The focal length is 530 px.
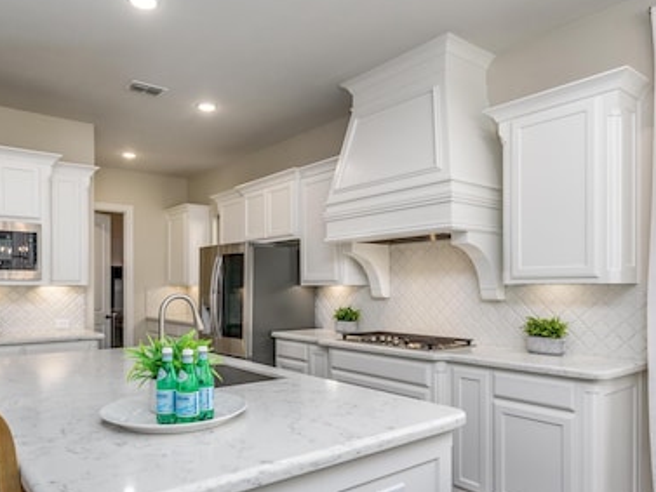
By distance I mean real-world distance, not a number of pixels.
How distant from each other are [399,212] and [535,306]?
3.44 ft

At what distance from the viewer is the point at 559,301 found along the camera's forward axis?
3.29 metres

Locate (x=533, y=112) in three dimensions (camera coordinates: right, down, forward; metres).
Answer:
(1.16, -0.75, 3.18)

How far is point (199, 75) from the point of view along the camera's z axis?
3.99 meters

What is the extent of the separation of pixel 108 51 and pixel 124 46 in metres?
0.15

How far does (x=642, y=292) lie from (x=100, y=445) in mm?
2828

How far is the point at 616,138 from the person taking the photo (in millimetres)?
2908

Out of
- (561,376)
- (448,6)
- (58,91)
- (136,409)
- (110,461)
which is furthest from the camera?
(58,91)

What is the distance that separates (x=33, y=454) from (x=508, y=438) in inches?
94.4

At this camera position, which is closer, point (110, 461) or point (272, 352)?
point (110, 461)

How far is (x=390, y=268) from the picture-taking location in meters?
4.41

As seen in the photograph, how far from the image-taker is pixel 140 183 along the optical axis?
6.81 meters

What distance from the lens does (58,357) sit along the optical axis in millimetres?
3006

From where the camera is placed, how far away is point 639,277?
2.97m

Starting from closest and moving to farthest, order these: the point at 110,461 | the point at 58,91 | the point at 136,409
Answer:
1. the point at 110,461
2. the point at 136,409
3. the point at 58,91

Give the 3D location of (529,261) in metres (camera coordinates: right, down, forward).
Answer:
(1.17, 0.10, 3.17)

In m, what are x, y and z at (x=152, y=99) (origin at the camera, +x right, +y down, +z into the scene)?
(-1.46, -1.20, 4.44)

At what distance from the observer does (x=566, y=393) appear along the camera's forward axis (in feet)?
8.65

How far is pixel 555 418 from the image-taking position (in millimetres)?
2658

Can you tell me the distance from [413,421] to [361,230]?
7.95 ft

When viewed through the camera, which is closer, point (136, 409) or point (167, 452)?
point (167, 452)

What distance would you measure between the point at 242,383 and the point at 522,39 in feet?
9.27

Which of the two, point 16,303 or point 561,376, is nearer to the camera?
point 561,376
